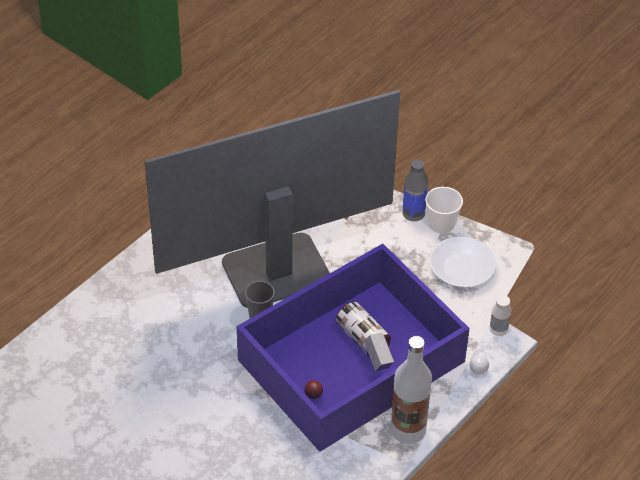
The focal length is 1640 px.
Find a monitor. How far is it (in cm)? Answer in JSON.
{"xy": [272, 193], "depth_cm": 355.0}
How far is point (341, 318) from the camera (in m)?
3.614
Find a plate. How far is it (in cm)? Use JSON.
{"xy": [463, 261], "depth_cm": 379.4}
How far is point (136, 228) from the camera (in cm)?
510.9
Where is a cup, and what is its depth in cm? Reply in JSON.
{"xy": [259, 297], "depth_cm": 364.8}
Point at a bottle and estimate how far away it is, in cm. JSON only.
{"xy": [415, 192], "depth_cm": 380.4}
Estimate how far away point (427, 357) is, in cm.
348.0
